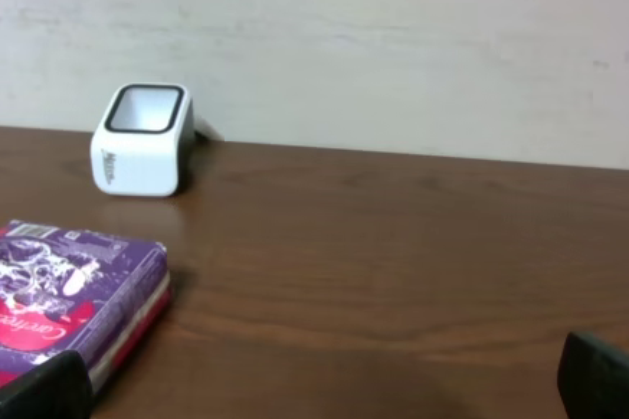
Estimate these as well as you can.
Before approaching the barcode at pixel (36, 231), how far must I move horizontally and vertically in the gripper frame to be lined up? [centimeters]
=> left: 19; down: 7
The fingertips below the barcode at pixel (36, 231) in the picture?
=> yes
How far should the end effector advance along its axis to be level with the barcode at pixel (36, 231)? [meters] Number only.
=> 0.21
